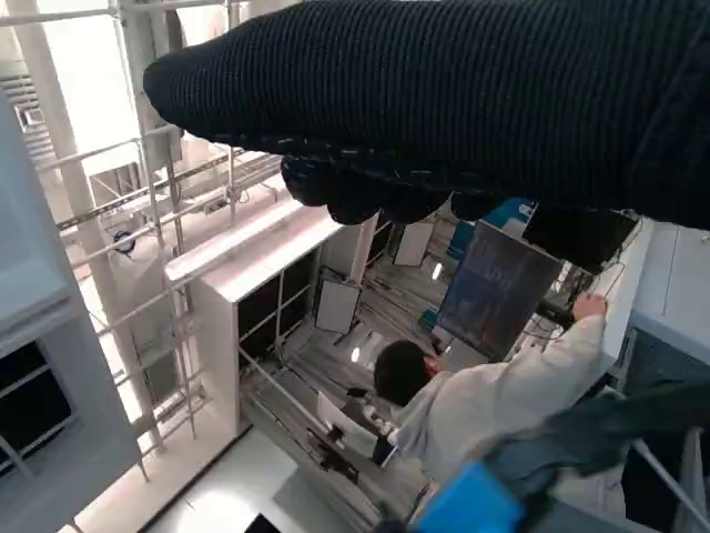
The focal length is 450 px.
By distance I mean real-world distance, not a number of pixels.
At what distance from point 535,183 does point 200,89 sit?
0.056 metres

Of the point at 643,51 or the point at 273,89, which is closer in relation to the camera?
the point at 643,51

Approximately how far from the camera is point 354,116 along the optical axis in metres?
0.065

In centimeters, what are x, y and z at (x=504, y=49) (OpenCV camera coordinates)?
(1.9, -2.7, 5.5)

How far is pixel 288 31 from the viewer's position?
68 mm

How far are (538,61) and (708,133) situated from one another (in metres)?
0.020

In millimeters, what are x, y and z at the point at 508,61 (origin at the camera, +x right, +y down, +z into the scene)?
(19, -25, 55)

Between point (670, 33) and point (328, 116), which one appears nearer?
point (670, 33)

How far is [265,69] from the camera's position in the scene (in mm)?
70

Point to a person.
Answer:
[477,400]

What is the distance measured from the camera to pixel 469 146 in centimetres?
6.0

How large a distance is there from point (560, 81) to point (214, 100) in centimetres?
5.4

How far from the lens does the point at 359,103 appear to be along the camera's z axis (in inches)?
2.52

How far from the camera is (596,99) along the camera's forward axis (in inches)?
2.01

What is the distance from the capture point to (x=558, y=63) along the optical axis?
53 millimetres

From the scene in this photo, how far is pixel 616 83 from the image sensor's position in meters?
0.050
